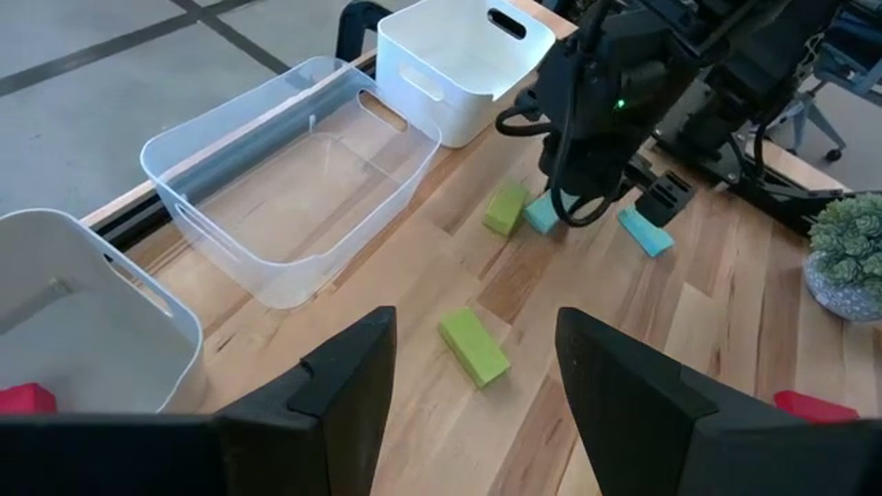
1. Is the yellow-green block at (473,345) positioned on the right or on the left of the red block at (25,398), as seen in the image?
Right.
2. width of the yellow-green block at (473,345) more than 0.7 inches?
Yes.
